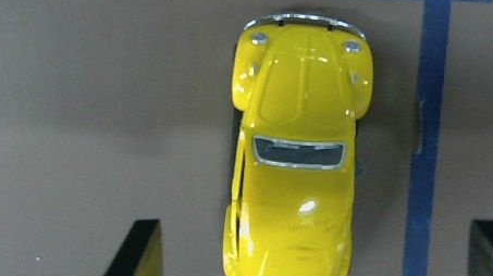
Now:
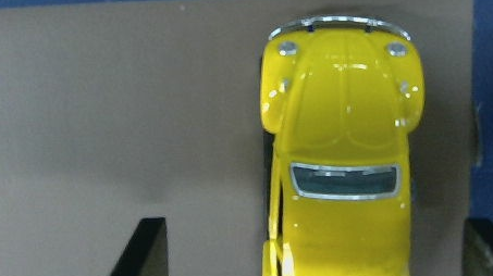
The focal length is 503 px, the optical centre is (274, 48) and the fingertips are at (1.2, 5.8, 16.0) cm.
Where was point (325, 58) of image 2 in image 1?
[290, 49]
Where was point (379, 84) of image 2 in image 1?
[334, 75]
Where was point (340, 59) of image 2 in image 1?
[302, 51]
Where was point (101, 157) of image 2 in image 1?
[90, 119]
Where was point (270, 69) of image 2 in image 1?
[243, 54]
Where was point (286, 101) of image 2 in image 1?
[254, 83]
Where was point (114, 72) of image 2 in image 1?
[108, 47]
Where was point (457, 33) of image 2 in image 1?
[408, 37]
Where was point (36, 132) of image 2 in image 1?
[33, 95]
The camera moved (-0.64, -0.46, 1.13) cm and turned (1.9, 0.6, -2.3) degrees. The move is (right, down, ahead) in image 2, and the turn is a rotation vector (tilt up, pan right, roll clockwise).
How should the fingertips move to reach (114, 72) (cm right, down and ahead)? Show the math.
Match in image 1: (108, 47)
Lens distortion: small
Without the rotation = (108, 47) rotated by (-1.9, -0.6, 2.3) degrees = (102, 57)
Shift in y = 57 - 72 = -15 px
Pixels from centre = 57 - 48 = 9 px
Depth = (focal length × move down - pixels from centre × move ahead) / shift = (503 × (-0.46) - 9 × 1.13) / (-15) = (-231.38 - 10.17) / (-15) = -241.55 / (-15) = 16.1 cm
Right of the camera = (x - centre x) × depth / focal length = (114 - 274) × 16.1 / 503 = -5.1 cm
Down from the camera = (y - centre y) × depth / focal length = (72 - 48) × 16.1 / 503 = 0.8 cm
Offset = (right, down, depth) - fingertips = (-5.1, 0.8, 16.1) - (1.2, 5.8, 16.0) = (-6.3, -5.0, 0.1) cm
Between the fingers? no
